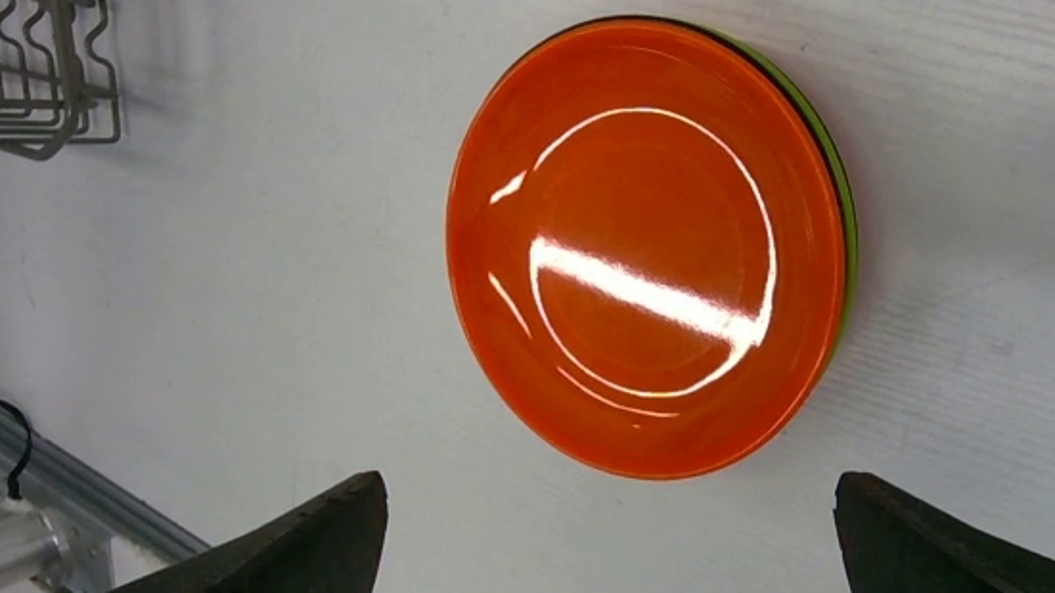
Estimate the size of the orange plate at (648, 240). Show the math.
Actual span ≈ 15.3 cm
Opposite edges: (646, 20), (646, 477)
Span in pixels = 477 - 20 = 457 px
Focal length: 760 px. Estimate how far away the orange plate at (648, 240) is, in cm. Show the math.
Depth = focal length × actual span / span in pixels = 760 × 15.3 / 457 = 25.4 cm
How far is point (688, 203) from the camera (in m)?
0.256
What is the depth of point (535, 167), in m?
0.276
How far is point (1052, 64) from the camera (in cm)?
21.0
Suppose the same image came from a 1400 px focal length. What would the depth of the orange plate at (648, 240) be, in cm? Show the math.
Depth = focal length × actual span / span in pixels = 1400 × 15.3 / 457 = 46.9 cm
